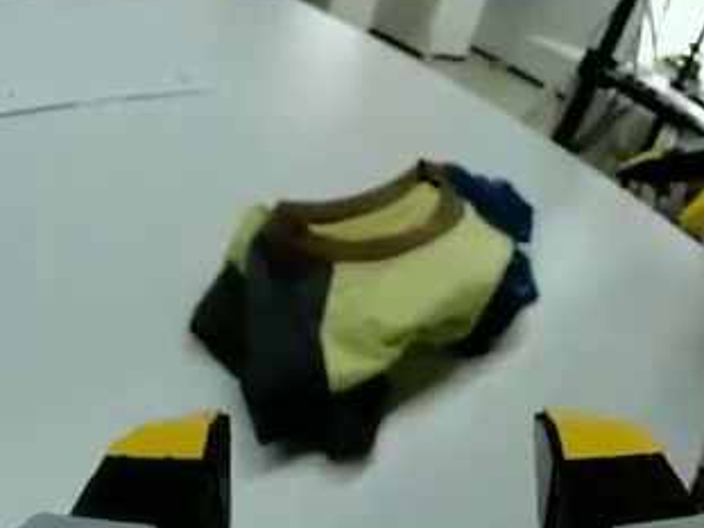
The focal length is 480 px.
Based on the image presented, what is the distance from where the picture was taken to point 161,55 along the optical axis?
0.536 meters

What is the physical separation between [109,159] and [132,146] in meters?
0.030

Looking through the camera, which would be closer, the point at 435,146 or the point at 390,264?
the point at 390,264

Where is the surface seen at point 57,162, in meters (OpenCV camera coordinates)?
(-0.234, -0.074, 0.323)

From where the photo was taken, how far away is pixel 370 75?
0.670 meters

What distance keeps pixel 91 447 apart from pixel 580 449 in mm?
193

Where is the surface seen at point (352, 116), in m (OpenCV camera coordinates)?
(-0.001, -0.167, 0.530)

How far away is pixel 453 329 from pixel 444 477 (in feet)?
0.277

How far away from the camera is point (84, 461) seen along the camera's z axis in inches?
6.91

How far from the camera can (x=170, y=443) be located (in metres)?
0.095

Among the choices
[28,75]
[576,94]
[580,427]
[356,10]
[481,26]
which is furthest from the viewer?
[481,26]

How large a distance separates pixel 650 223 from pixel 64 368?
63.8cm

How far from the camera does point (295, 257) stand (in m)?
0.261

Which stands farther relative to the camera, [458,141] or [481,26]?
[481,26]

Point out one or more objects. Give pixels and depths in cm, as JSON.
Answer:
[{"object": "shirt", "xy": [363, 293], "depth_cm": 25.6}]

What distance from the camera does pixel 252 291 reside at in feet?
0.791

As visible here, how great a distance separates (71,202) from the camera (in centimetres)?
29.5

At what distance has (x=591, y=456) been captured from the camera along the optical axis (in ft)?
0.281
